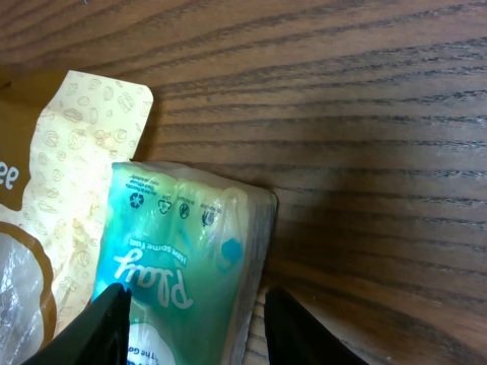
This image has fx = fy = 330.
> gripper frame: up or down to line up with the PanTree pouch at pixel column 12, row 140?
up
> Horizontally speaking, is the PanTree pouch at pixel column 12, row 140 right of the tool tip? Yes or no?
no
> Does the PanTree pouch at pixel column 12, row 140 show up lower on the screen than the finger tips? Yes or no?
no
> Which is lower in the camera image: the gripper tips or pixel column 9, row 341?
pixel column 9, row 341
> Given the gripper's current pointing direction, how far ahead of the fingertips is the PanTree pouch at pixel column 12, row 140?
about 2.3 inches
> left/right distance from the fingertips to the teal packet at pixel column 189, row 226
left: 0.2 inches
